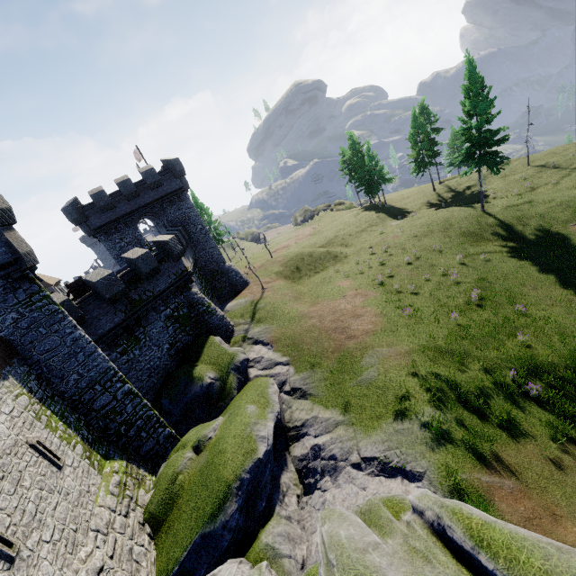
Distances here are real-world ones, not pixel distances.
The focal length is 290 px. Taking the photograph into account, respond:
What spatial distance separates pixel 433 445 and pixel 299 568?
6.64m

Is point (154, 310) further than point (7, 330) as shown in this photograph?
Yes

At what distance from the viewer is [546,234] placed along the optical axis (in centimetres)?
2577

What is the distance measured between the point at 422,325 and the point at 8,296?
2154 cm

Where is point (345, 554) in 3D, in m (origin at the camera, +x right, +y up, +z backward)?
(0.91, -4.25, -4.59)

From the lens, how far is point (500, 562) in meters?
3.46

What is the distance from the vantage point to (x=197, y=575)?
10.2m

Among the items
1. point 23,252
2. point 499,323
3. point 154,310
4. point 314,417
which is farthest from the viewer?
point 154,310

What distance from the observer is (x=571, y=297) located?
1958 centimetres

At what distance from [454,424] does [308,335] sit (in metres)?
11.5

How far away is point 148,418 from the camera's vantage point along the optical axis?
52.4 ft

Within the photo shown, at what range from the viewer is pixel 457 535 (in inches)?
165

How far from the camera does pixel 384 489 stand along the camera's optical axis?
10.6 meters

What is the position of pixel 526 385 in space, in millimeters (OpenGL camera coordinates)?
(11759, -4824, -14227)

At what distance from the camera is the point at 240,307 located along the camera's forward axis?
96.2 ft

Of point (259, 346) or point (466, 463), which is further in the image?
point (259, 346)

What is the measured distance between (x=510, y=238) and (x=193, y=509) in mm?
32829

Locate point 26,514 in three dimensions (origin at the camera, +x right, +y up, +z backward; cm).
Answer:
(-742, -642, -817)

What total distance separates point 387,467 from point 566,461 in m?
6.68

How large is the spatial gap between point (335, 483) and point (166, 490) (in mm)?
7441

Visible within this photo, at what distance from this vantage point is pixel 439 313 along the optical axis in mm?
20078

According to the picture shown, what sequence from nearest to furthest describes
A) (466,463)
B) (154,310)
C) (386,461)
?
(466,463)
(386,461)
(154,310)

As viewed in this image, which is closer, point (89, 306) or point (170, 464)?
point (170, 464)
